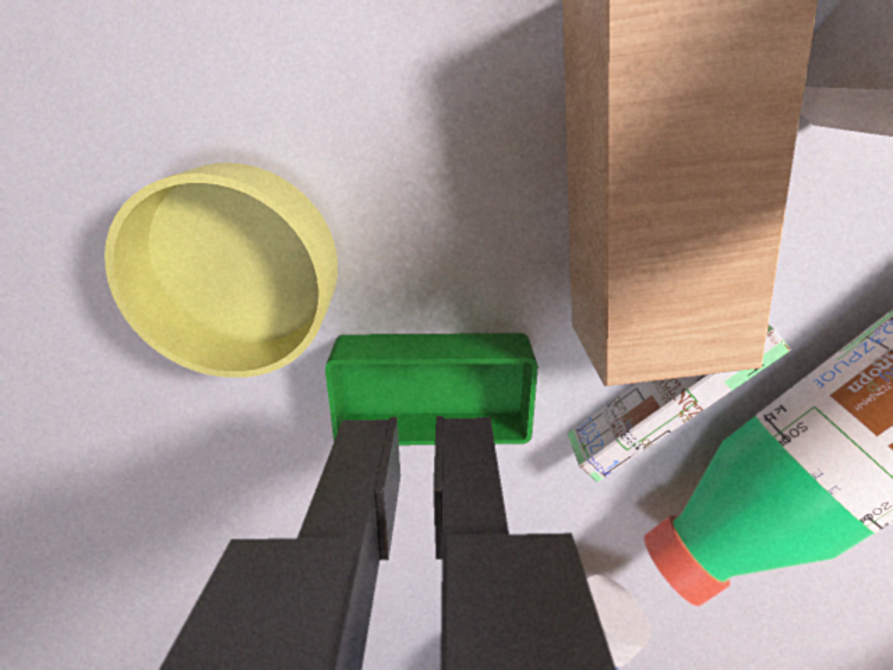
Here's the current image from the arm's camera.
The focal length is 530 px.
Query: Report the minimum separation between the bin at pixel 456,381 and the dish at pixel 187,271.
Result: 0.3 in
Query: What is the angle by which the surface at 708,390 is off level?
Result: 1 degree
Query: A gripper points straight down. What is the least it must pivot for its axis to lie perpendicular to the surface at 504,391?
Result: 0 degrees
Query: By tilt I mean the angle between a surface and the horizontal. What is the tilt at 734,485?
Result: 77 degrees
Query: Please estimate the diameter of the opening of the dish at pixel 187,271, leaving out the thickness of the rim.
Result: 2.3 in
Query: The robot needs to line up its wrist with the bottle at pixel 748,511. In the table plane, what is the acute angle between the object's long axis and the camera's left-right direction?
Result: 50 degrees
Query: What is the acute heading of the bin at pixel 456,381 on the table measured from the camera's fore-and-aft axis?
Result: 89 degrees
